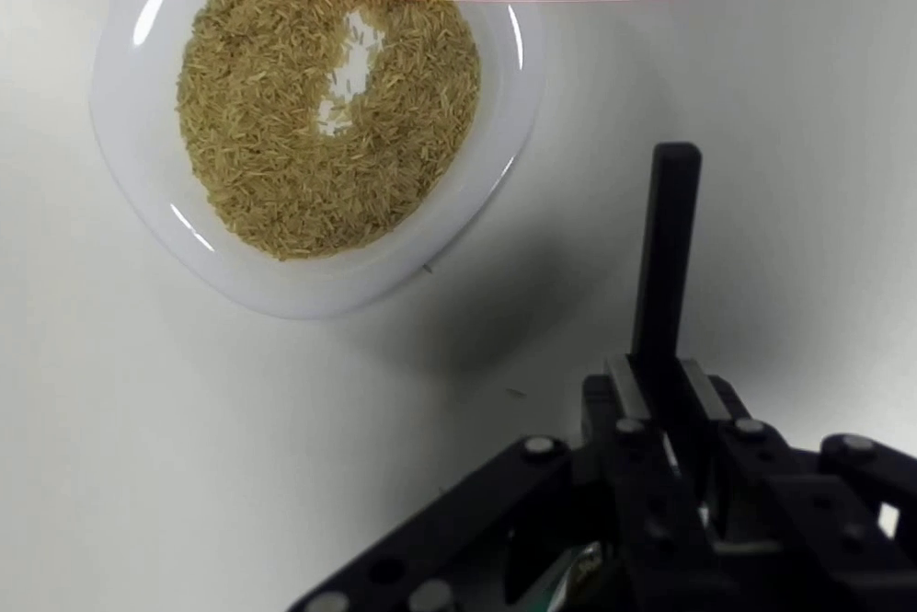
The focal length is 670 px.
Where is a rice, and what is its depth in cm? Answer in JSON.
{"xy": [310, 191], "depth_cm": 32.4}
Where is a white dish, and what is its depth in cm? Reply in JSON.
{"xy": [298, 288], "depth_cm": 31.9}
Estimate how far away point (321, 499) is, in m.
0.345
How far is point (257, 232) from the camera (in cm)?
32.4
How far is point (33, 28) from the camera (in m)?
0.377
